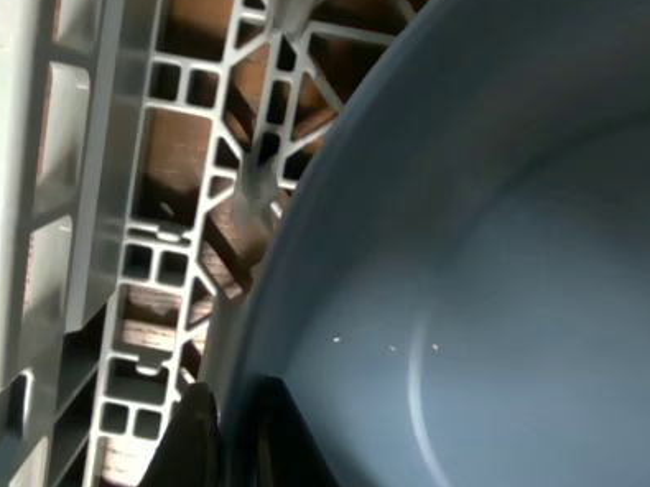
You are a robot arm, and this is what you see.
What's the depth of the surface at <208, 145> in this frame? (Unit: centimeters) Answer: roughly 19.3 centimeters
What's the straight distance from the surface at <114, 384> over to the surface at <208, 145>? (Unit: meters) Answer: roughly 0.104 meters
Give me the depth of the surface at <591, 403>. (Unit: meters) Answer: roughly 0.149 meters
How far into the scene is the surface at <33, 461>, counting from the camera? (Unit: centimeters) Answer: roughly 15.0 centimeters
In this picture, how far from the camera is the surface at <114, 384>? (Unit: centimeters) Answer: roughly 20.9 centimeters
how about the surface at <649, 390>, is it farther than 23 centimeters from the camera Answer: no
